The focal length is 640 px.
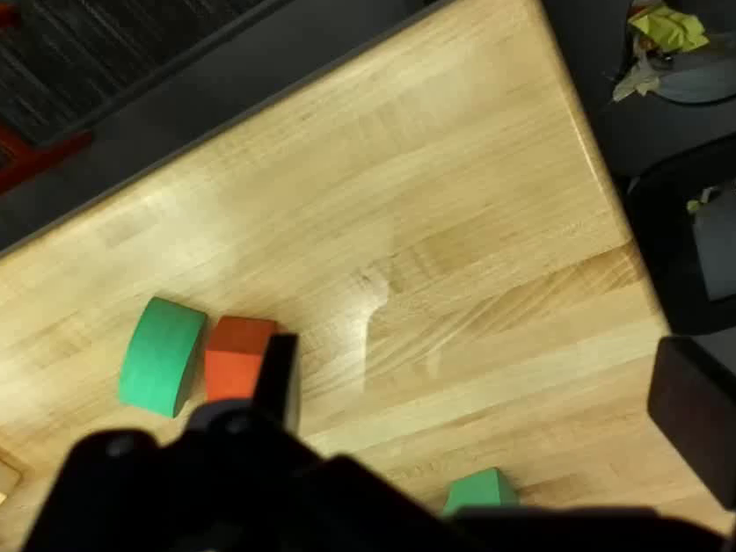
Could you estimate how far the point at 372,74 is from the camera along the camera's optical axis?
1.067 feet

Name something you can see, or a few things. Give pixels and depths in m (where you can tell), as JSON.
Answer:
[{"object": "table", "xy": [464, 192], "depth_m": 0.353}, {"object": "green half-round", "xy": [158, 354], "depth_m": 0.386}, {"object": "black bin", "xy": [662, 213]}, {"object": "red block", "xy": [237, 359], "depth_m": 0.378}]

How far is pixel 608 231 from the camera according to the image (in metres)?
0.356

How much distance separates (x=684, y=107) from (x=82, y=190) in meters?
1.303

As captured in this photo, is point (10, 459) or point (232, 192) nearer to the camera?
point (232, 192)

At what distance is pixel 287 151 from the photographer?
1.147 feet

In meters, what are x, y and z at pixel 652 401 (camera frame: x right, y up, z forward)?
(0.071, -0.032, 0.162)

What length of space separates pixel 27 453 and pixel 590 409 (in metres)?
0.413

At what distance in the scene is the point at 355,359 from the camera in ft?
1.373

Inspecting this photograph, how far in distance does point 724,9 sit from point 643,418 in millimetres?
648

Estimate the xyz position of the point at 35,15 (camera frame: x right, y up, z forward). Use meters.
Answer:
(-0.702, 0.551, 1.362)

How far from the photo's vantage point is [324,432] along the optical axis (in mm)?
454

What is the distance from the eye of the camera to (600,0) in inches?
32.59

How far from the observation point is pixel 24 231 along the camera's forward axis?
163.5 centimetres

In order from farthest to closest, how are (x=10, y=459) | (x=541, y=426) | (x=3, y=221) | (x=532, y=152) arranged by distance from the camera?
(x=3, y=221)
(x=10, y=459)
(x=541, y=426)
(x=532, y=152)

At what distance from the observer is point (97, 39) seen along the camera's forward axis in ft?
4.498

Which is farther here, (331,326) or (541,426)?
(541,426)

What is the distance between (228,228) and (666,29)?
72.5cm
